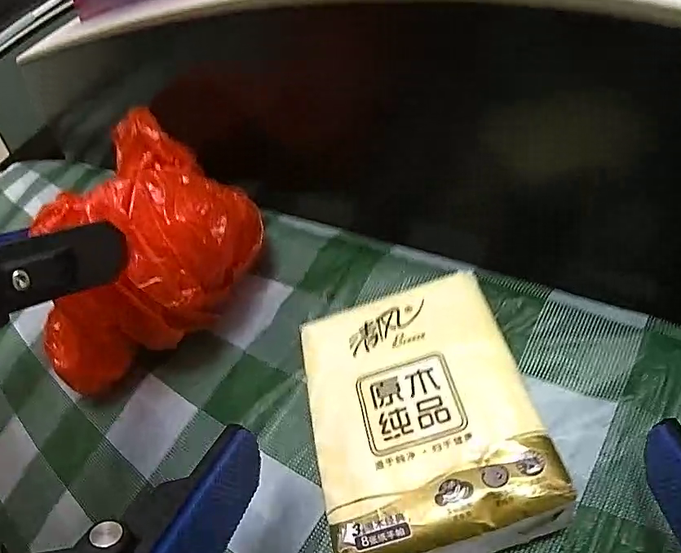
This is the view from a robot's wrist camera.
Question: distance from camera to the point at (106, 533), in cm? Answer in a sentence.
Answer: The camera sees the point at (106, 533) at a depth of 7.3 centimetres.

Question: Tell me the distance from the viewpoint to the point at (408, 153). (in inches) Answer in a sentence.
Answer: The point at (408, 153) has a depth from the camera of 6.0 inches.

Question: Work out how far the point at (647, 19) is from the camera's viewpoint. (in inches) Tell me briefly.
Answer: The point at (647, 19) is at a depth of 3.2 inches.

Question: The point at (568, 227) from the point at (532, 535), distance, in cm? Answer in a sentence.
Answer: A straight line from the point at (568, 227) to the point at (532, 535) would be 8.6 centimetres long.

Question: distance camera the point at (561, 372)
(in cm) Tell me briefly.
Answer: The point at (561, 372) is at a depth of 13.3 centimetres.

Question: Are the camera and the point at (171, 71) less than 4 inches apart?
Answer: No.

